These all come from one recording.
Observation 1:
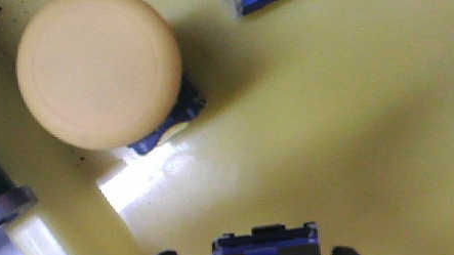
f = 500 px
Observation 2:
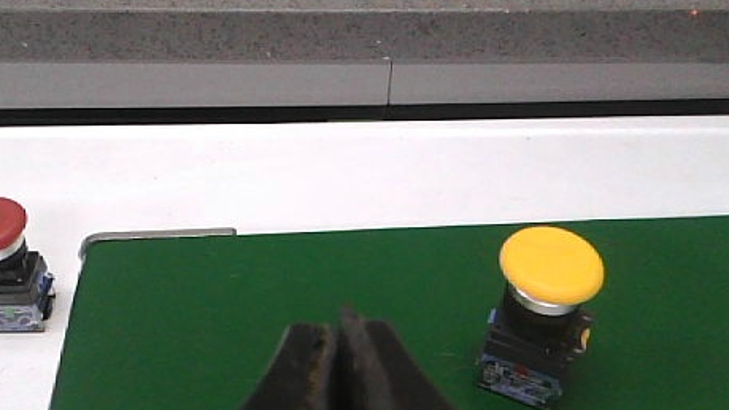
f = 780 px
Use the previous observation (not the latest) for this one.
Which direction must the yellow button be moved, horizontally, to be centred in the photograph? right
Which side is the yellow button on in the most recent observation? right
